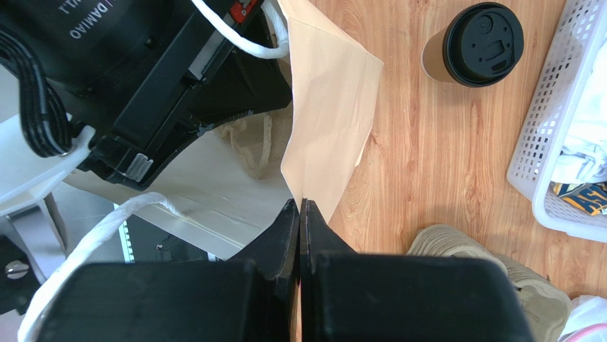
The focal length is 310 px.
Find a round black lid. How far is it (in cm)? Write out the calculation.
Pixel: (483, 36)
Edge pixels: (443, 44), (523, 44)
Span in pixels = 523 - 443 = 80 px
Actual span: about 8.4 cm
Depth = focal length * actual span / span in pixels = 310 * 8.4 / 80 = 32.5 cm
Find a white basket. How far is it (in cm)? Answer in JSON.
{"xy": [578, 38], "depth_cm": 37.2}
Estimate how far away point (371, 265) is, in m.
0.034
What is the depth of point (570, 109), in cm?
34.6
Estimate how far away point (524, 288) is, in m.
0.419
